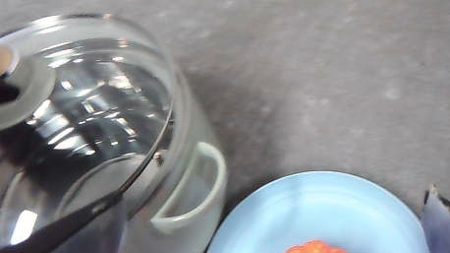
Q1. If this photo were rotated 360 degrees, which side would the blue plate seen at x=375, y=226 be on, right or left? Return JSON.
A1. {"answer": "right"}

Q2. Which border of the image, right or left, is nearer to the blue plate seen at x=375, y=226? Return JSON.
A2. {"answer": "right"}

